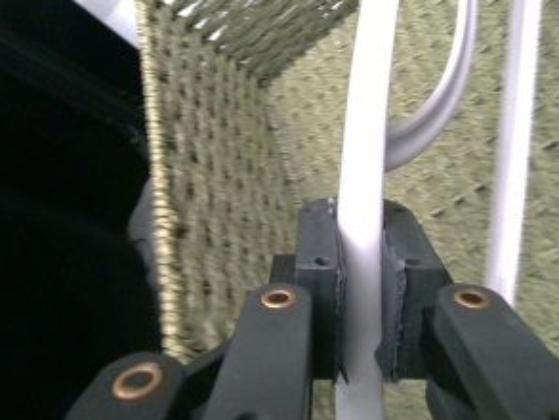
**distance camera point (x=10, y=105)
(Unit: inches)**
approximately 40.7 in

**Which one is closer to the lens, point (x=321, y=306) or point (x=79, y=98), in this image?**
point (x=321, y=306)

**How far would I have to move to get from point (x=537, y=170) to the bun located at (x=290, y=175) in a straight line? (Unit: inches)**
I can't tell, because I don't see any bun.

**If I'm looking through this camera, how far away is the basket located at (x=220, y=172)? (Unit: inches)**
approximately 8.5 in

